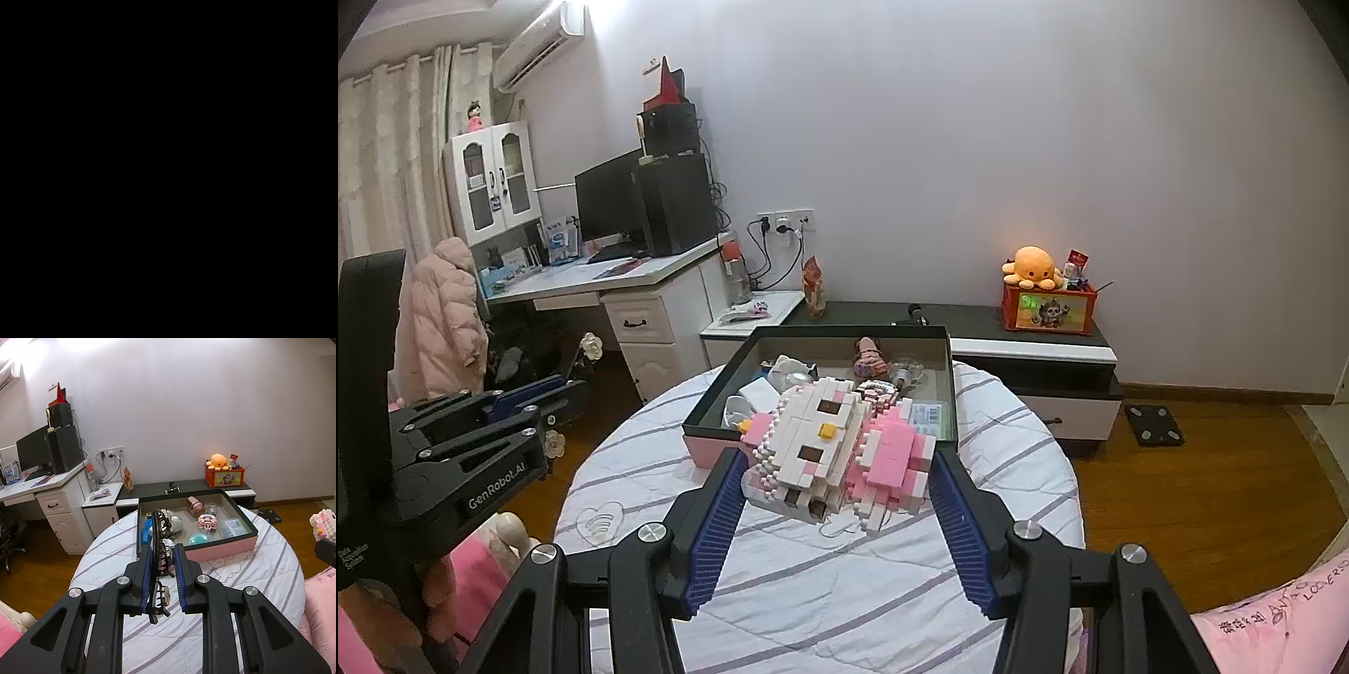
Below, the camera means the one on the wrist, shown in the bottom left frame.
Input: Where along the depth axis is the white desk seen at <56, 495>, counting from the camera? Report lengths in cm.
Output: 92.9
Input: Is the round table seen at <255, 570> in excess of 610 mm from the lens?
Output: nope
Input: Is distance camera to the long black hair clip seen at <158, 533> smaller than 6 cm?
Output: nope
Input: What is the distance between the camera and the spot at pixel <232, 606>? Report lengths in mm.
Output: 64
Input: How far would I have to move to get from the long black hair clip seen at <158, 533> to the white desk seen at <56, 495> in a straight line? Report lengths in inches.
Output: 44.6
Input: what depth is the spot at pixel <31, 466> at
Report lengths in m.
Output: 1.126
